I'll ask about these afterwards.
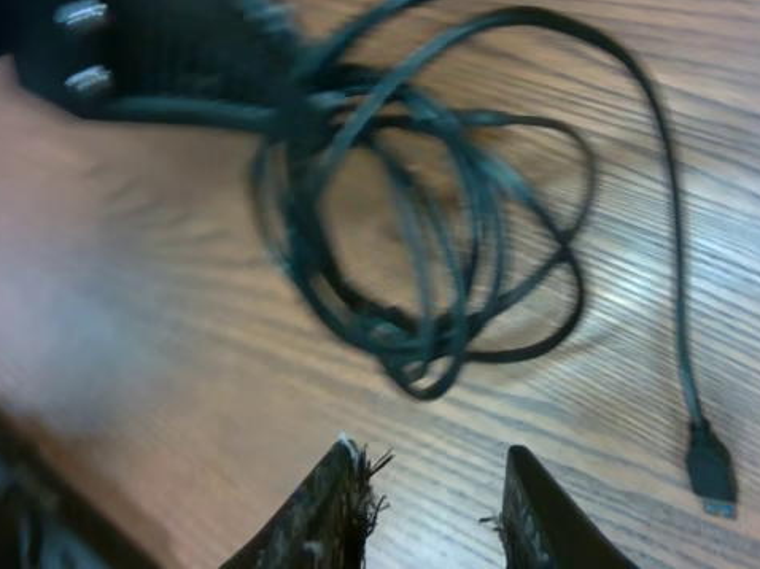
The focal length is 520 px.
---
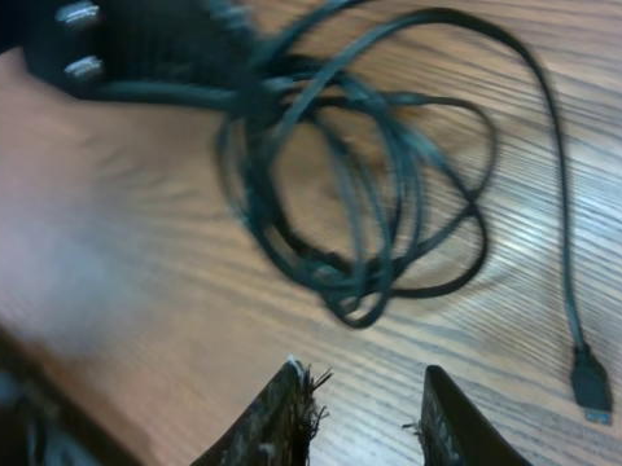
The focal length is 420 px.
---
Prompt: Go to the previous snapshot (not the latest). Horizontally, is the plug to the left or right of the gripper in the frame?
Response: right

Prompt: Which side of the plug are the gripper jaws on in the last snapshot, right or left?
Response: left

